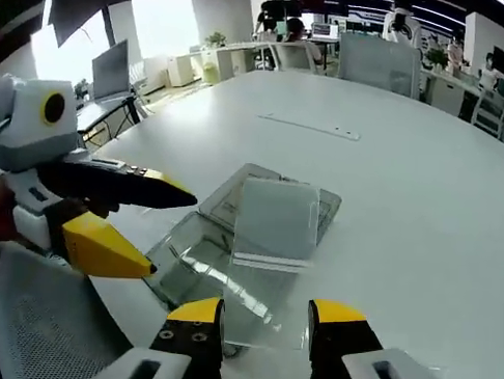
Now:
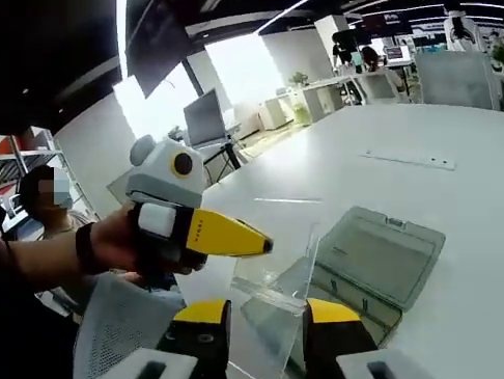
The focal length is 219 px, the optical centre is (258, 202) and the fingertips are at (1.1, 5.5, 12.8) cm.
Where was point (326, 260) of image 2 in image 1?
[216, 215]
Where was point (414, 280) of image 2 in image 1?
[309, 238]
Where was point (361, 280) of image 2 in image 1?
[254, 236]
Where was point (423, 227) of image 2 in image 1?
[319, 189]
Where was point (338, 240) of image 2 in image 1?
[228, 195]
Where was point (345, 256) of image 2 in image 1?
[235, 212]
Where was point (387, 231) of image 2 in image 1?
[280, 189]
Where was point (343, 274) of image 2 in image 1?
[235, 230]
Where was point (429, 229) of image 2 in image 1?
[325, 191]
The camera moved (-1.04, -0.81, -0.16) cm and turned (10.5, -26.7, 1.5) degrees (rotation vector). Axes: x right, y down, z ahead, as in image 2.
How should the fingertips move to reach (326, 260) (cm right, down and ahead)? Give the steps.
In image 1: (216, 215)
Lens distortion: small
With the camera's turn undone = (216, 215) rotated by (-10.5, 26.7, -1.5) degrees = (322, 257)
Parallax in x = 322 - 326 = -4 px, too small to triangulate
Estimated depth ≈ 28.8 cm
Right of the camera ≈ 9.4 cm
Down from the camera ≈ 8.0 cm
From the fingertips = (right, down, depth) - fingertips = (9.4, 8.0, 28.8) - (1.1, 5.5, 12.8) = (8.3, 2.5, 16.0) cm
Would the fingertips close on that exact spot? no
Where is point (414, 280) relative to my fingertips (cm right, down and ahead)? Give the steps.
In image 1: (309, 238)
Lens distortion: too large to triangulate
Estimated depth ≈ 19.5 cm
Right of the camera ≈ 18.1 cm
Down from the camera ≈ 9.1 cm
From the fingertips = (right, down, depth) - fingertips = (18.1, 9.1, 19.5) - (1.1, 5.5, 12.8) = (17.0, 3.6, 6.7) cm
Would the fingertips close on that exact spot? no
